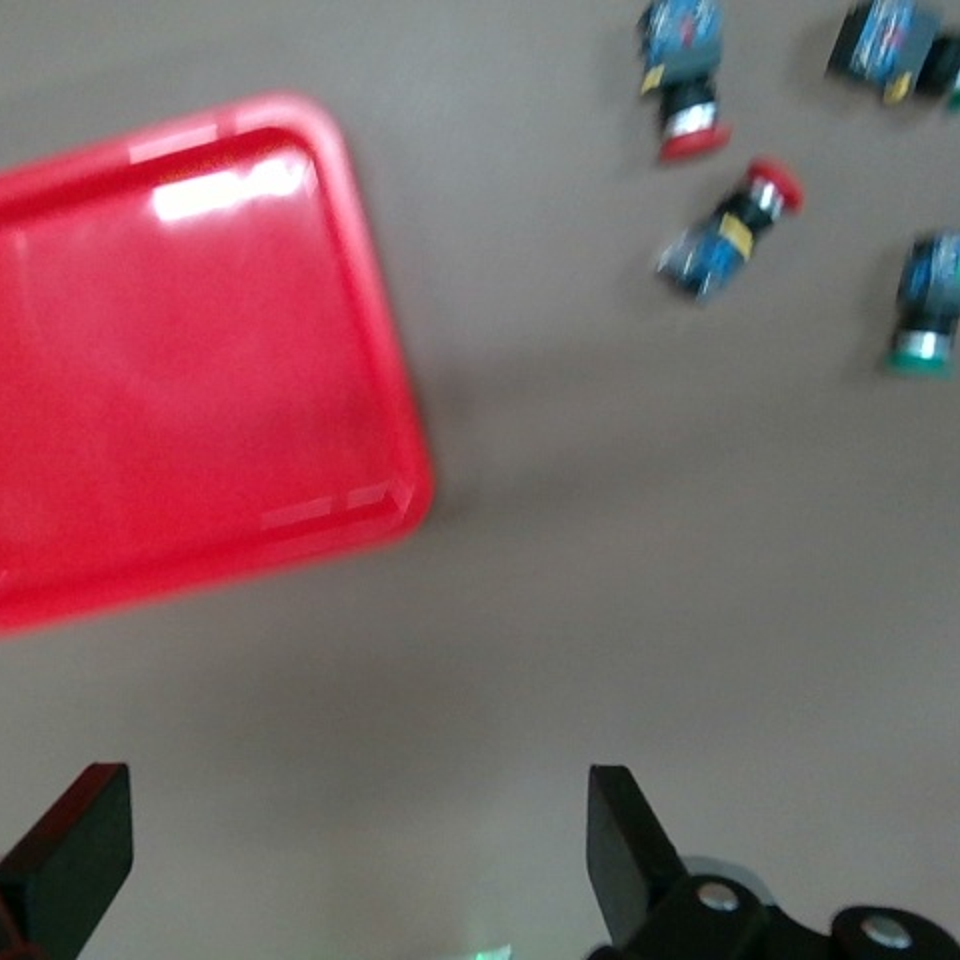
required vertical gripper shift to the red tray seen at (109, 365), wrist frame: 11.2 centimeters up
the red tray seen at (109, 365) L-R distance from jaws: 18.3 centimeters to the left
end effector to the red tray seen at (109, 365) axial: 34.1 centimeters
